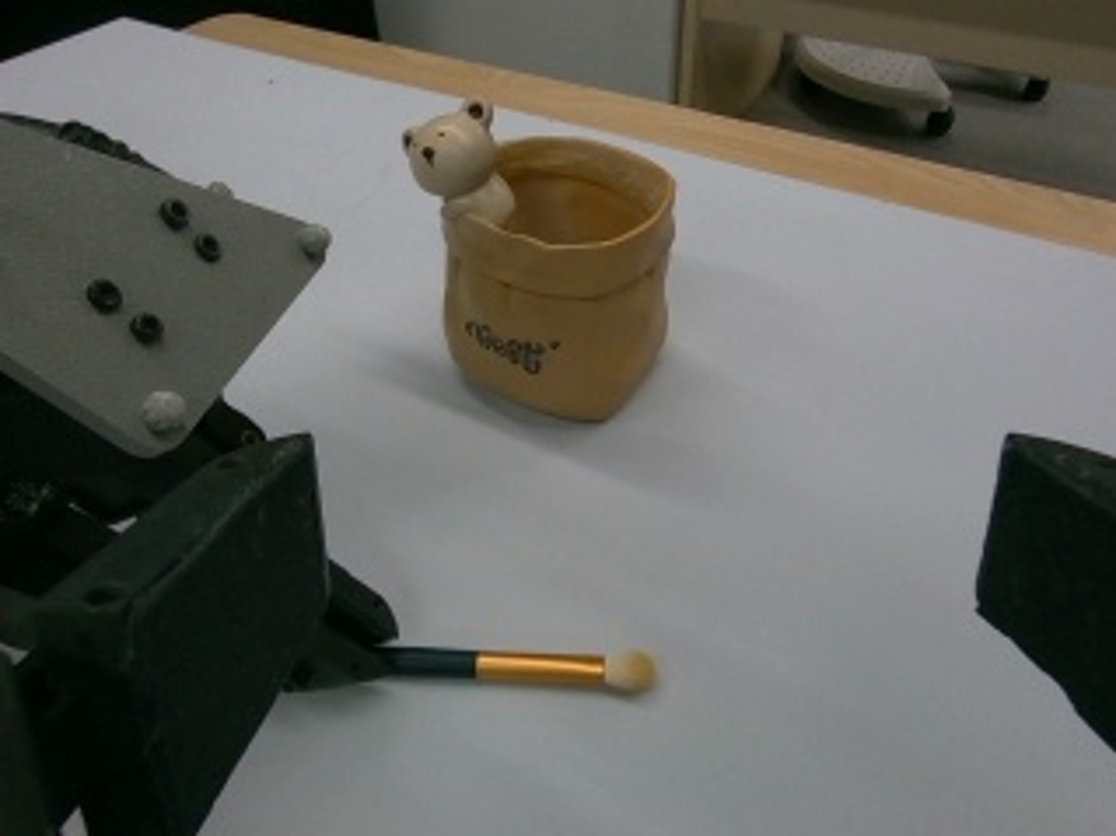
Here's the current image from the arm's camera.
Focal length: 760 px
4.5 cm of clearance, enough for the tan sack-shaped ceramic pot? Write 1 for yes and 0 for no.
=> 0
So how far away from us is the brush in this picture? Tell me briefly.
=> 20 cm, roughly.
